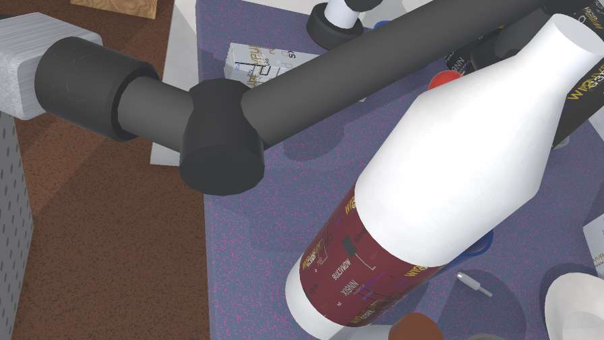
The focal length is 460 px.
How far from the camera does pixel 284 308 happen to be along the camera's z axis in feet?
1.368

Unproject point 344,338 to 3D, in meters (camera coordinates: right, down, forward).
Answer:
(0.038, 0.151, 0.409)

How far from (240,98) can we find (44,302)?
0.957 metres

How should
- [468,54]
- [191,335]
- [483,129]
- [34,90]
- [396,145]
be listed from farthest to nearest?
[191,335]
[468,54]
[34,90]
[396,145]
[483,129]

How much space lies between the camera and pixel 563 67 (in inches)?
8.33

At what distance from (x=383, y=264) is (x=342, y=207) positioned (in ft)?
0.172

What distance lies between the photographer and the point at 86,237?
1.142 m

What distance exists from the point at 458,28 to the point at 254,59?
27.6cm

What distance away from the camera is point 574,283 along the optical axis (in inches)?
21.30

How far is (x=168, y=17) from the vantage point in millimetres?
1772

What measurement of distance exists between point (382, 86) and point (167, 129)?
0.156 meters

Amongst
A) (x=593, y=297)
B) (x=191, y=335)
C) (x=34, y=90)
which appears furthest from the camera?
(x=191, y=335)

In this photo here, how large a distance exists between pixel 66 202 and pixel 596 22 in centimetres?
118.0

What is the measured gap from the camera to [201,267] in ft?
3.928

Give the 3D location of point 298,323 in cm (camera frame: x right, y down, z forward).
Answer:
(-0.3, 13.9, 41.3)

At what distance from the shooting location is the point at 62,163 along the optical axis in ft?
4.071

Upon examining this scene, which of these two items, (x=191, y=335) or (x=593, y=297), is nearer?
(x=593, y=297)

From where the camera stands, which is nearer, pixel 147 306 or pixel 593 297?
pixel 593 297

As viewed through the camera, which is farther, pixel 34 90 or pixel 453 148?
pixel 34 90

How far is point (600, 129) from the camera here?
859 millimetres

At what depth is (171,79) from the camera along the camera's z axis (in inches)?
43.22

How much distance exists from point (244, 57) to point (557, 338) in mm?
471

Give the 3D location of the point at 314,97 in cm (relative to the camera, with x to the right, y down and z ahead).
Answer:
(0.8, -4.9, 31.0)
